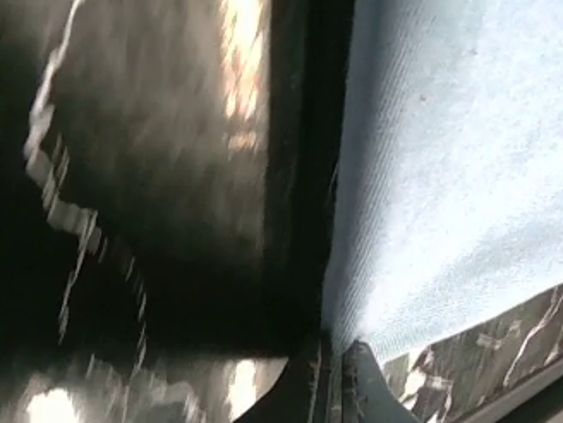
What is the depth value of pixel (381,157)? 12.9 centimeters.
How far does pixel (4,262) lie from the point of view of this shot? 9.9 centimeters.
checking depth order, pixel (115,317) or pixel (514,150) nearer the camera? Pixel (115,317).
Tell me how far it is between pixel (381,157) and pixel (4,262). 6.9 centimeters.
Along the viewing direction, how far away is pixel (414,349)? 17.8 centimeters.
